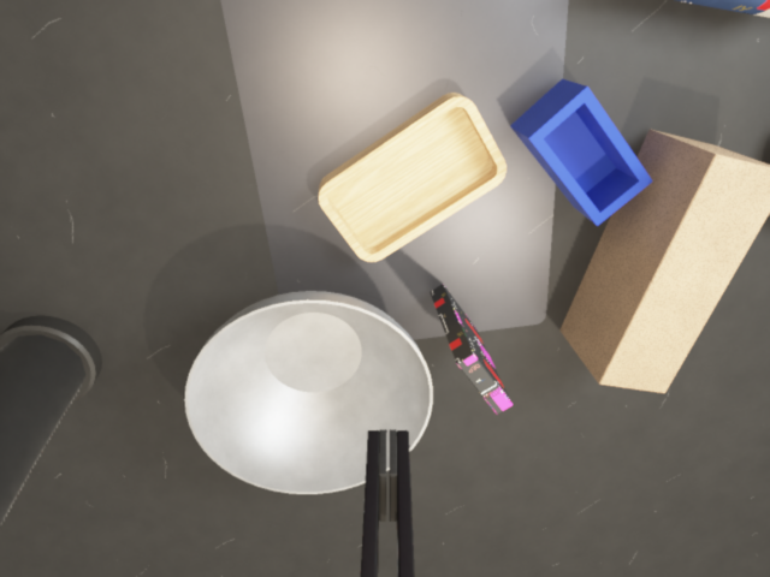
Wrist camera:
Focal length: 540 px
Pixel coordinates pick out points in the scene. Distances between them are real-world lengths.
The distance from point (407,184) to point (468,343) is 15 cm.
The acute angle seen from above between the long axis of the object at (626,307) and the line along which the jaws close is 76 degrees.
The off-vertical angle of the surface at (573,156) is 90 degrees.
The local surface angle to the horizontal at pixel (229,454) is 77 degrees.
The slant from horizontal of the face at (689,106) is 0 degrees.
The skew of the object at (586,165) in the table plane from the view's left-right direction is 47 degrees.
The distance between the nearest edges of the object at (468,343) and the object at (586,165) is 14 cm.
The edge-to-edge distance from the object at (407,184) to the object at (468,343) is 7 cm.
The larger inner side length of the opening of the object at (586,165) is 9 cm.
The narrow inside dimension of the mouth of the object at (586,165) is 4 cm.
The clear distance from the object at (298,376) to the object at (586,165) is 18 cm.
